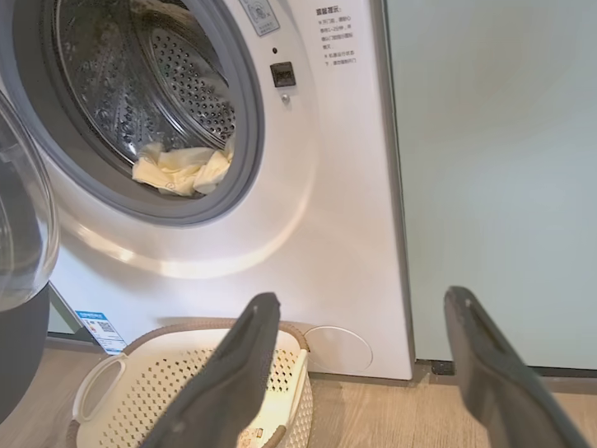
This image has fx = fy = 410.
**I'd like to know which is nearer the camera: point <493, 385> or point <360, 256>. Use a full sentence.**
Depth-wise, of point <493, 385> and point <360, 256>, the nearer is point <493, 385>.

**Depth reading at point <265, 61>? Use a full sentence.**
From where the picture was taken, point <265, 61> is about 41.2 centimetres away.

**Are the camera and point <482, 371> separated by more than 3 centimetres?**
Yes

